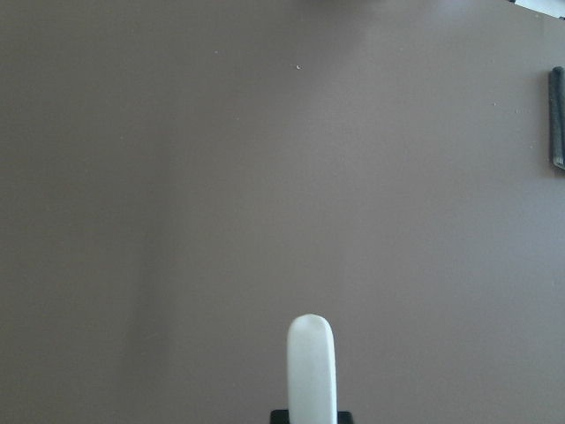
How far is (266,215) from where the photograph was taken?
328 mm

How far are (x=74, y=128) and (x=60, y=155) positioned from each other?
0.02 metres

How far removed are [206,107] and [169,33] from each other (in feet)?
0.24

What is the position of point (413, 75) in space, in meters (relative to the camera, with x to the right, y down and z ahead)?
(0.127, -0.135, 0.398)

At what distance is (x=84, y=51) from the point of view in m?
0.32

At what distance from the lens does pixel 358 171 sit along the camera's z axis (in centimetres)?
35.8

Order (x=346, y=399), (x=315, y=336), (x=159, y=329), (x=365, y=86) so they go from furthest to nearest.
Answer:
1. (x=365, y=86)
2. (x=346, y=399)
3. (x=159, y=329)
4. (x=315, y=336)

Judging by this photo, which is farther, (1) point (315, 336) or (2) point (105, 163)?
(2) point (105, 163)

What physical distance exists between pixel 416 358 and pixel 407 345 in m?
0.01

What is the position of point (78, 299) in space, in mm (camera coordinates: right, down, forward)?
(-140, 58, 280)

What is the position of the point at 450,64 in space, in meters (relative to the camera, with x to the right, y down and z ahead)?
(0.169, -0.151, 0.413)

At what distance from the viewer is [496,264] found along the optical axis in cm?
37.2

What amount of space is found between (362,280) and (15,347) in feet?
0.82

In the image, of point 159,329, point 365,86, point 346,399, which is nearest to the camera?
point 159,329

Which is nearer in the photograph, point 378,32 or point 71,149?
point 71,149

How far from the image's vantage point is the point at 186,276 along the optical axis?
0.989ft

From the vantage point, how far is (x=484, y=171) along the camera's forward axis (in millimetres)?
393

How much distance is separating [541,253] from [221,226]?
11.90 inches

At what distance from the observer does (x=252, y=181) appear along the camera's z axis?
332 mm

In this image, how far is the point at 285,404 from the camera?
0.30m

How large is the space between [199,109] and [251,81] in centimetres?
5.2

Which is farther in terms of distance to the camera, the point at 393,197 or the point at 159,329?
the point at 393,197

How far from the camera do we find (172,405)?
27.9 centimetres
